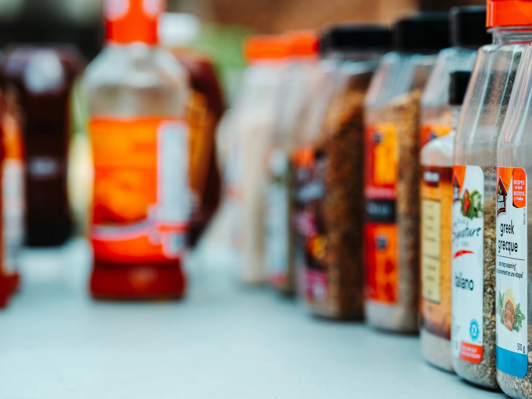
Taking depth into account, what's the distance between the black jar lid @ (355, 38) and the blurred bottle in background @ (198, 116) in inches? 9.1 in
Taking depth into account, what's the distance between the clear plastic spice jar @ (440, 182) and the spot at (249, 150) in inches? 11.0 in
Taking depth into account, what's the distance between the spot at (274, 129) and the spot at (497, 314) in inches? 13.7 in
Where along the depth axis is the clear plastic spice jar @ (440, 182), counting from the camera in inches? 26.5 in
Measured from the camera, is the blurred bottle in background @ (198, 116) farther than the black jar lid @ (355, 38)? yes
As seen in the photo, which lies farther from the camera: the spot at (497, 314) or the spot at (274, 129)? the spot at (274, 129)
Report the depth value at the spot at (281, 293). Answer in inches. 35.6 in
